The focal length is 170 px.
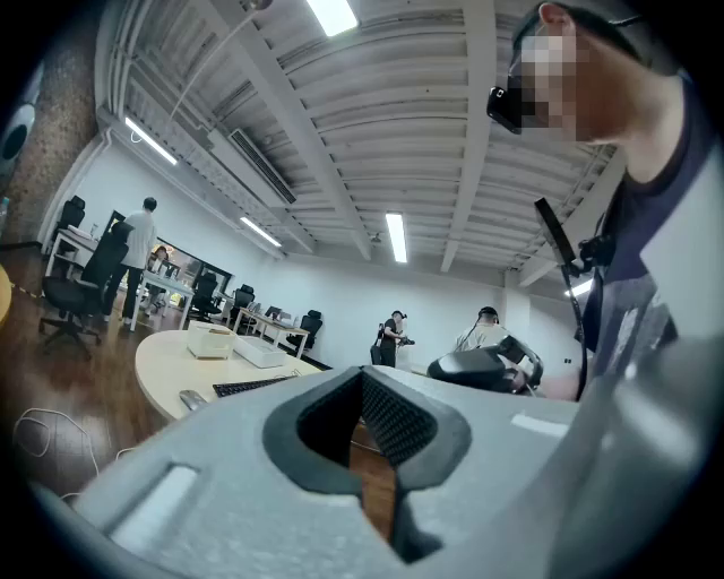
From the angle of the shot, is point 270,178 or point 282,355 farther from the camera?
point 270,178

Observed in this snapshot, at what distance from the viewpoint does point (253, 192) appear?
2500 mm

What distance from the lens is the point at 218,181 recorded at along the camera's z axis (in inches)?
110.04

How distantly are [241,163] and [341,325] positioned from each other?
3505 mm

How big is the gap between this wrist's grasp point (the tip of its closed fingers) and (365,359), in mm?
3592

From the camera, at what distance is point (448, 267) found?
3.16 m

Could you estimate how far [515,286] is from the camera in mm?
2769

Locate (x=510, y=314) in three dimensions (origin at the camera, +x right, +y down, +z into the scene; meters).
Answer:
(2.885, 0.581, 2.635)

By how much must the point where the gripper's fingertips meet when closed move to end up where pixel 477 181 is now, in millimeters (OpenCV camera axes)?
(1192, -1114, 1275)

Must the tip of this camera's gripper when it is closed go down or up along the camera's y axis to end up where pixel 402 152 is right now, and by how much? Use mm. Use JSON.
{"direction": "up", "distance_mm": 1559}

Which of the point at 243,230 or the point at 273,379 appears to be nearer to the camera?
the point at 273,379

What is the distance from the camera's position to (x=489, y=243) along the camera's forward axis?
8.363 ft

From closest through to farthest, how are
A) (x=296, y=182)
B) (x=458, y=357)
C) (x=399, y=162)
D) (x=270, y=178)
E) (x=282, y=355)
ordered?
(x=458, y=357)
(x=282, y=355)
(x=399, y=162)
(x=270, y=178)
(x=296, y=182)

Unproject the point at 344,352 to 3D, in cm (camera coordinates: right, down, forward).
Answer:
(-35.1, 146.6, 354.3)

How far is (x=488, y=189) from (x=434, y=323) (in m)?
2.51

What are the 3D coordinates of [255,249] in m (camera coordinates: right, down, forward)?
(-3.358, -1.133, 4.876)

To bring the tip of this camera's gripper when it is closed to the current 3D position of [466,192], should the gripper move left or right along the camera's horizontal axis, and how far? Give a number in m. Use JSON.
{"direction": "right", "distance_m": 1.171}

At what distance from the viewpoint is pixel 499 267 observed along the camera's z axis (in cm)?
306.4

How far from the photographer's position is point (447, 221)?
2403 mm

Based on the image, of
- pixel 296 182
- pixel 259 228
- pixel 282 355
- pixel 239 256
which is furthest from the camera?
pixel 239 256

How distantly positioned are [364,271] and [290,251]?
8.050ft

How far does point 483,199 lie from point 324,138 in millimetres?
2166

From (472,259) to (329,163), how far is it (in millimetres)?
3196

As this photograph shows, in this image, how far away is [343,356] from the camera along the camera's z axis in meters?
3.52

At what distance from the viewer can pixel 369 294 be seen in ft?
12.50

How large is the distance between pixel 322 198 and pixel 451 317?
3341 mm

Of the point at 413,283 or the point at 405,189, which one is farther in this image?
the point at 413,283
